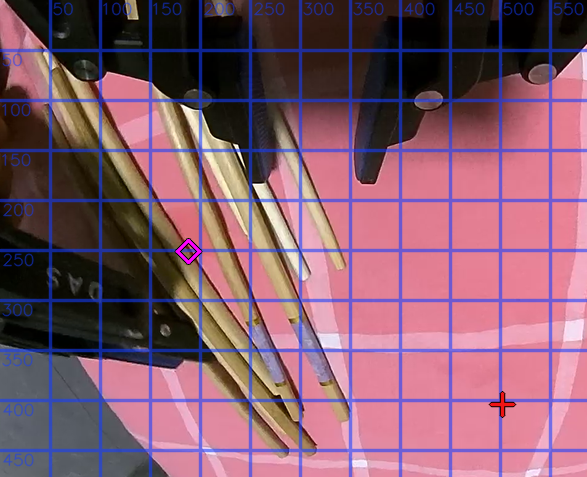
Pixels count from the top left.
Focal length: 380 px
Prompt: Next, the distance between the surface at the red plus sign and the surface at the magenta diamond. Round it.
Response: approximately 6 in

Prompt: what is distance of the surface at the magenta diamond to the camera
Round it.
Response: approximately 6 in

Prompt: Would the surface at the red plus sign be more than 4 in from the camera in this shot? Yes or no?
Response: yes

